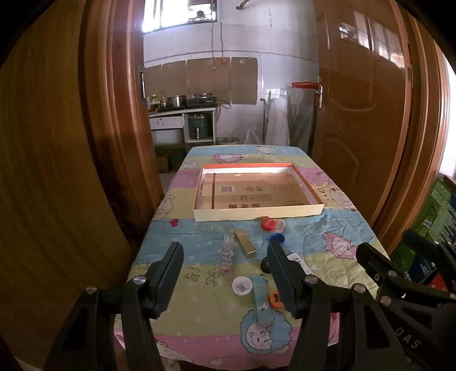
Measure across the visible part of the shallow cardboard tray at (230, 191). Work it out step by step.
Real size ≈ 31.4 cm
Edges: (196, 193), (313, 189)
Size in the image = √((313 − 196)² + (193 − 189)²) = 117 px
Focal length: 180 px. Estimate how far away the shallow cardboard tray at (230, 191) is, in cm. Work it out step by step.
Distance = focal length × real size ÷ size in the image = 180 × 31.4 ÷ 117 = 48.3 cm
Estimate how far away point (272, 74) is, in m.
1.799
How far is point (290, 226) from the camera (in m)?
0.358
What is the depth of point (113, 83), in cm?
21.4
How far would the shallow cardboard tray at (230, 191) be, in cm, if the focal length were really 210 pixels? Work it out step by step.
Distance = focal length × real size ÷ size in the image = 210 × 31.4 ÷ 117 = 56.4 cm
